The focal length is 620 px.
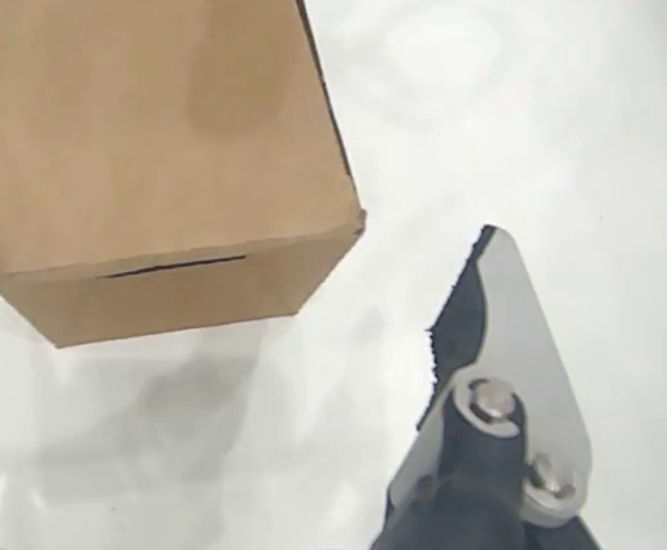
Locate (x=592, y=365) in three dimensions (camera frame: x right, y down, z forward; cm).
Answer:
(8.3, 2.9, 23.8)

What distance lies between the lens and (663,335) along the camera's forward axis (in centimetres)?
24.8

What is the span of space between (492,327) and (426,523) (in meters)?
0.038

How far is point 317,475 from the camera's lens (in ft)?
0.663

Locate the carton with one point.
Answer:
(156,129)

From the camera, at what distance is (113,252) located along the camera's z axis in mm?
122

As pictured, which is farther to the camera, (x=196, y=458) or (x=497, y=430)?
(x=196, y=458)

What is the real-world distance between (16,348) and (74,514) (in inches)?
2.11

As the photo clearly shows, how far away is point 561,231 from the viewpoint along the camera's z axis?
0.823 feet

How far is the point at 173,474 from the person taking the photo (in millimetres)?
190

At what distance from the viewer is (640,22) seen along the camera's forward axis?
0.963 ft

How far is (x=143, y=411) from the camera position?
0.632 ft

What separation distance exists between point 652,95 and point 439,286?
0.130m

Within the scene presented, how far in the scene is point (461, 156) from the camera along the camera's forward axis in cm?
25.1

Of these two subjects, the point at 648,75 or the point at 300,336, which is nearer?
the point at 300,336

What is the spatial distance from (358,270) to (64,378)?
10.5cm

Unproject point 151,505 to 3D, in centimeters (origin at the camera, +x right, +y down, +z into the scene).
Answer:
(-5.3, 6.9, 18.6)

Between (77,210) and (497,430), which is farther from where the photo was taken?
(77,210)
